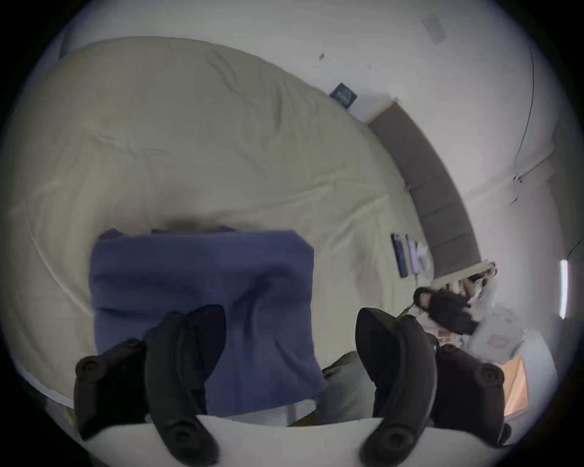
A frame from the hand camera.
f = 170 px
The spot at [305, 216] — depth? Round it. 26 cm
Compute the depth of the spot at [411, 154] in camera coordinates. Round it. 79 cm
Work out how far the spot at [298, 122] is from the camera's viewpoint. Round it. 36 cm
